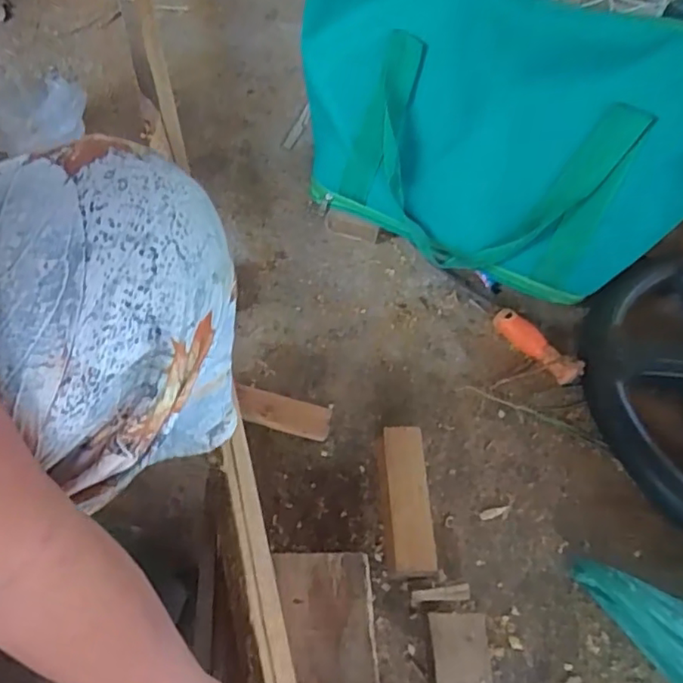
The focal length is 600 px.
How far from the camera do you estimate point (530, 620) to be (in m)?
0.574

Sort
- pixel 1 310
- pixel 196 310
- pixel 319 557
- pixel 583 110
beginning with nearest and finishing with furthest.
pixel 1 310 → pixel 196 310 → pixel 319 557 → pixel 583 110

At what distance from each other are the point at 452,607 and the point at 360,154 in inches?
19.41

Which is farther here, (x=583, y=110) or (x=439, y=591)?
(x=583, y=110)

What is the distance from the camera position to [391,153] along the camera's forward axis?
693 millimetres

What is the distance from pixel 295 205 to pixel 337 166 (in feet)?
0.312

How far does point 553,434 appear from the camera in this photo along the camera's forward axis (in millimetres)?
675

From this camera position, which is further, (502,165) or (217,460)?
(502,165)

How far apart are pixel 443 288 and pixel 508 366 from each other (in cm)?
12.6

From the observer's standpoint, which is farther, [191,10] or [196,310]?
[191,10]

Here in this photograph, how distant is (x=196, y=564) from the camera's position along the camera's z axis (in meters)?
0.556

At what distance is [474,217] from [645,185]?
0.594 feet

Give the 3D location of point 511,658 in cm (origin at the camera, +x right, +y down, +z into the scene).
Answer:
(14.7, 27.7, 55.4)

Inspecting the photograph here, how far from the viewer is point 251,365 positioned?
666mm

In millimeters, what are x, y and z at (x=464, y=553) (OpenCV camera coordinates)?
(115, 202, 596)

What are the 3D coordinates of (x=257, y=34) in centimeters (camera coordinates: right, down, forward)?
(-15.0, -54.3, 101.8)

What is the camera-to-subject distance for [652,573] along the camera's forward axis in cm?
62.4

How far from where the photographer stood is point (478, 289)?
2.523ft

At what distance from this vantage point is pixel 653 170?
67.0cm

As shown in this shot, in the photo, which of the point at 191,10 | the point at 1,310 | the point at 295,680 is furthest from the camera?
the point at 191,10

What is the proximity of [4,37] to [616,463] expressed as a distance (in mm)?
1117

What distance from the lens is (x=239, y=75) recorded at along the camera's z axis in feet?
3.080

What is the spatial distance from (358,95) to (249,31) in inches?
17.22
